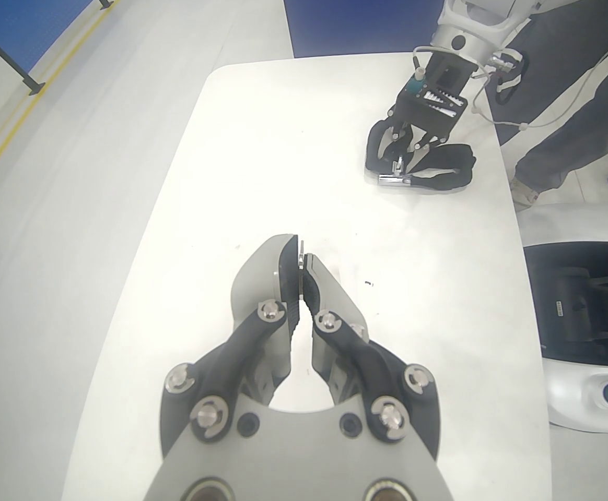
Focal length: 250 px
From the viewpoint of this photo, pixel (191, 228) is 42.6 cm away.
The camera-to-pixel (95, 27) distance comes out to 248.1 cm.
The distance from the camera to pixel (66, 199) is 147.3 cm.
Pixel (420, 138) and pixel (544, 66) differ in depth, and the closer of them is pixel (420, 138).
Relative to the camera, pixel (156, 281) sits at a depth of 39.5 cm.
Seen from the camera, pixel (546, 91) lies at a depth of 63.6 cm.
